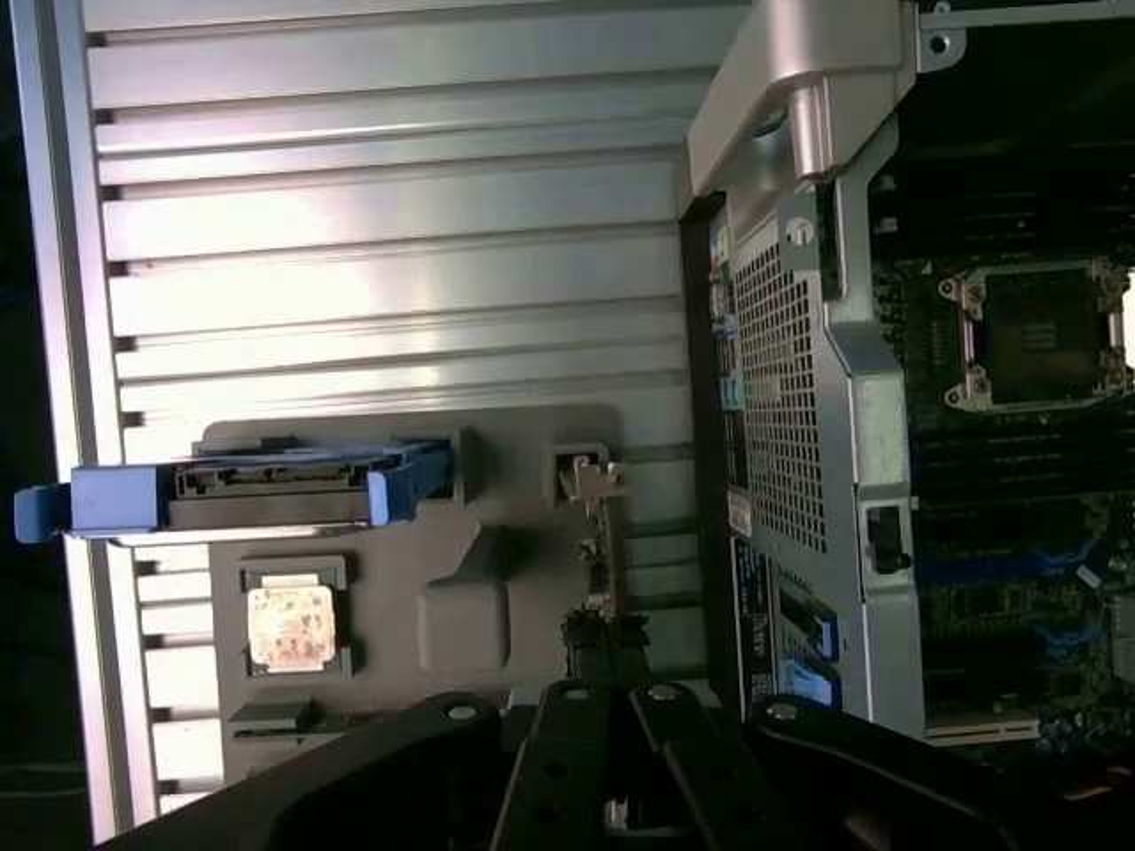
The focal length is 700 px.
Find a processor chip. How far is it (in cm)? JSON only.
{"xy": [289, 619], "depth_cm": 35.1}
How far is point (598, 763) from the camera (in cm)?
8.5
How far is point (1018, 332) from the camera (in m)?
0.35
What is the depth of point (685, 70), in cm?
36.4
